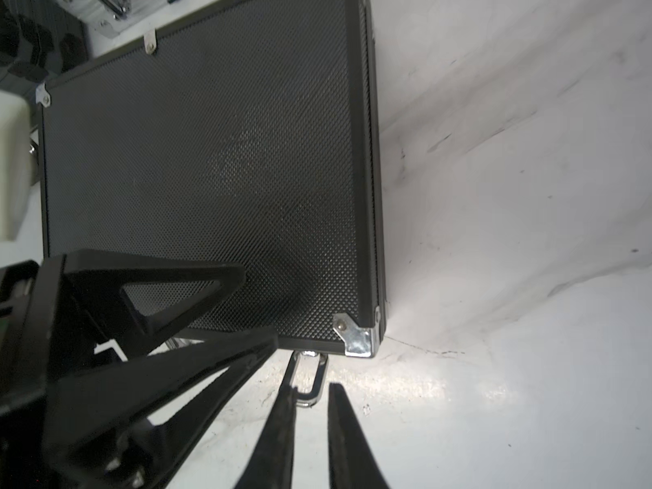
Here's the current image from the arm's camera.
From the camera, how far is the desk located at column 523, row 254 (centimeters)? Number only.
17.5
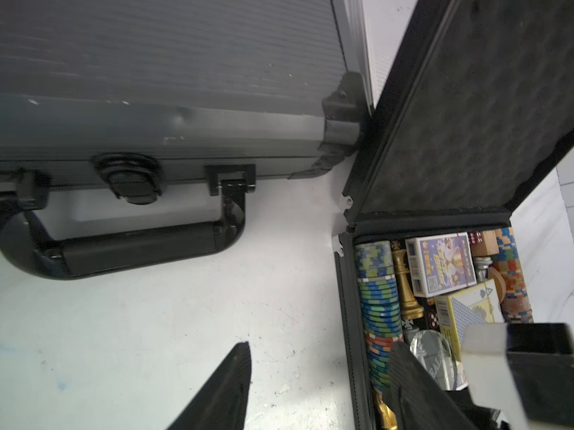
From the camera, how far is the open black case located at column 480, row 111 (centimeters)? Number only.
18.7
